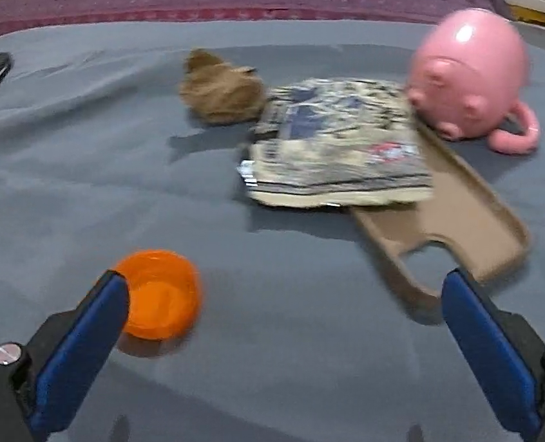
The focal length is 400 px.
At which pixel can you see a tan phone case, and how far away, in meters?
[457,244], 0.178 meters

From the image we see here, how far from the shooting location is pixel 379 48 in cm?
28.2

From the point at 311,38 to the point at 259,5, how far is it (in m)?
0.821

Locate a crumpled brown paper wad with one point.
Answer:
(221, 96)

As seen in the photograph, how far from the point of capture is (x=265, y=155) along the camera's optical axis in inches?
8.06

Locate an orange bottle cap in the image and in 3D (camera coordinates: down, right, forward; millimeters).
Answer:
(158, 293), at (32, -48, 164)

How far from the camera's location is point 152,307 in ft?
0.523

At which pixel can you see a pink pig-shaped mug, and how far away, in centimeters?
(469, 73), 20.1 centimeters

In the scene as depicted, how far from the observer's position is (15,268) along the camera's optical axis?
0.571 feet

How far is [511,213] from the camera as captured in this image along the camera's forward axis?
179 mm

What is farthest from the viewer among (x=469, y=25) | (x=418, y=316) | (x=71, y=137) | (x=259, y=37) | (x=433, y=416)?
(x=259, y=37)

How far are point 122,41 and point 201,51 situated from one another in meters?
0.170

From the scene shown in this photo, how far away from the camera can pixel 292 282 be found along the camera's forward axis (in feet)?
0.563

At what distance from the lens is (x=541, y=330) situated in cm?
14.3

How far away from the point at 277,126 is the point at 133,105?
0.121 metres

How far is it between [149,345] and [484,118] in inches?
8.61

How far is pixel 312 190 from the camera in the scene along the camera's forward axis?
0.192 meters

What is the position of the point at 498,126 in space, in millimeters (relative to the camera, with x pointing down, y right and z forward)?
(-62, 160, 242)

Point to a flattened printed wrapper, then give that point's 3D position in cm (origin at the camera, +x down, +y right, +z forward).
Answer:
[337,141], at (-4.2, 3.5, 20.5)

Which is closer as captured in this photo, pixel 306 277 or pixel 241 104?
pixel 306 277

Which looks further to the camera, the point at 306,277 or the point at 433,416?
the point at 306,277

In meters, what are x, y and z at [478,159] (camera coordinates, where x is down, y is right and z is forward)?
(-0.035, 0.129, 0.222)
